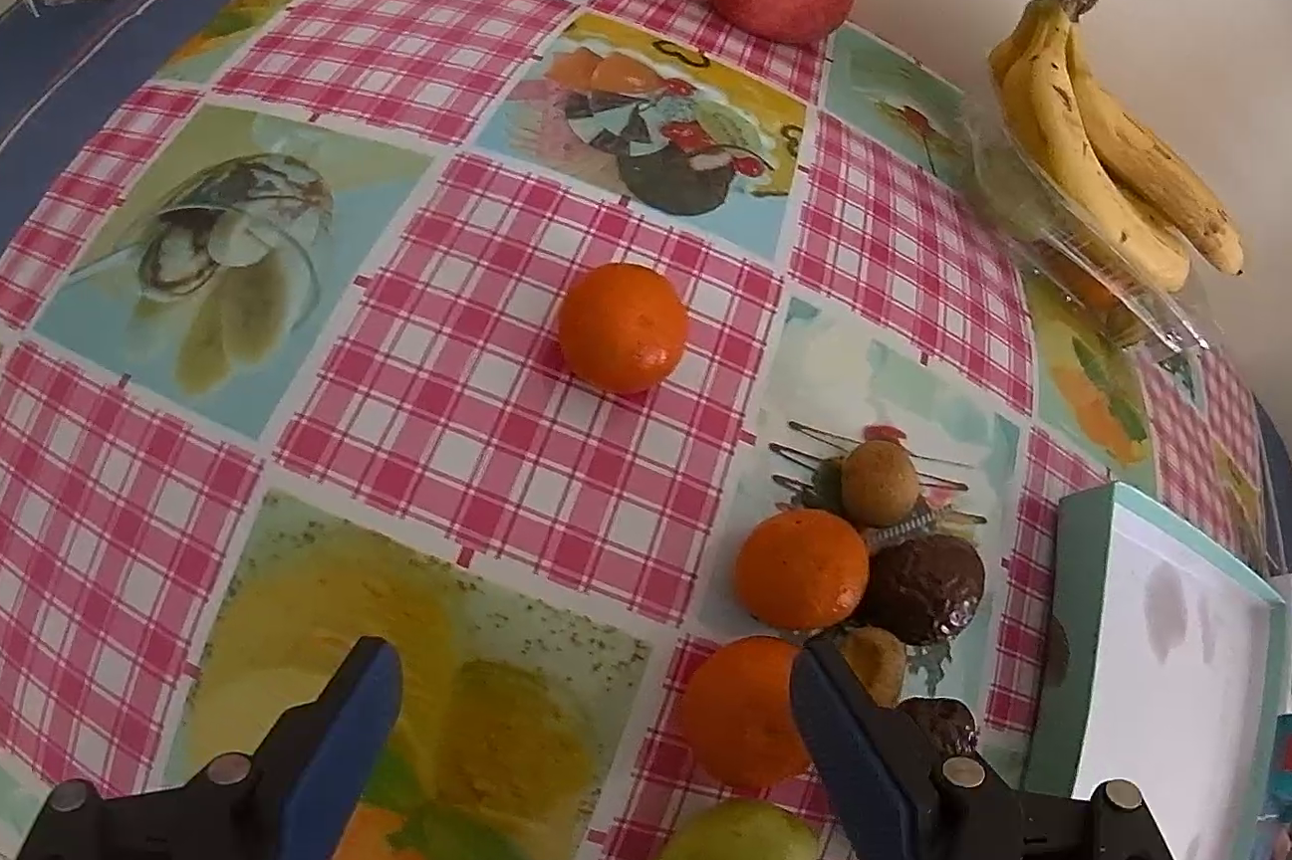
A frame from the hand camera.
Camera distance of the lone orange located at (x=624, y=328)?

Estimated at 15.2 cm.

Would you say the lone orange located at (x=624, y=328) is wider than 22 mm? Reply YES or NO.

YES.

